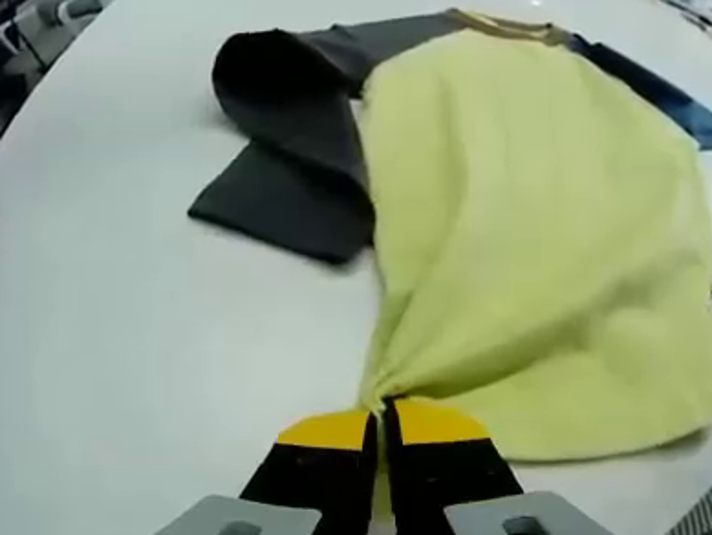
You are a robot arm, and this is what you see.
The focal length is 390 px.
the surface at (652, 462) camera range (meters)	0.108
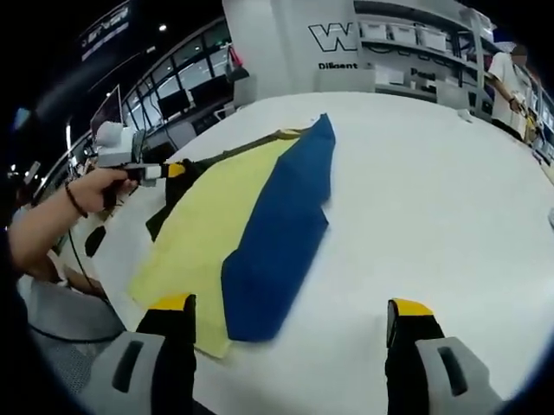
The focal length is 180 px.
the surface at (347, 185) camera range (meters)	0.254
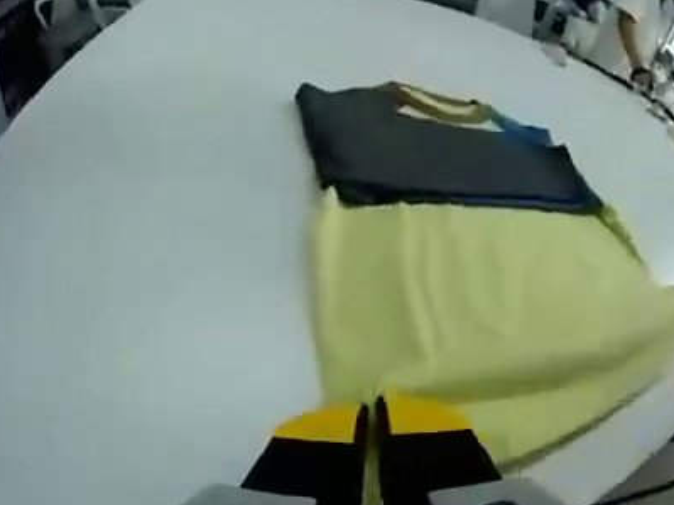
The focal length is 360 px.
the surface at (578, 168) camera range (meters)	0.386
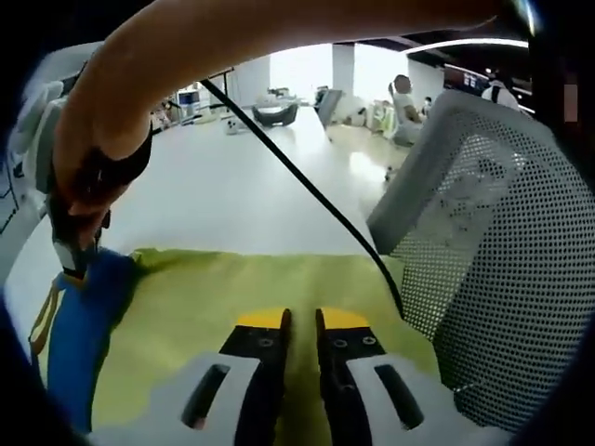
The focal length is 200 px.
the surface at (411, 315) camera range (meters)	0.128
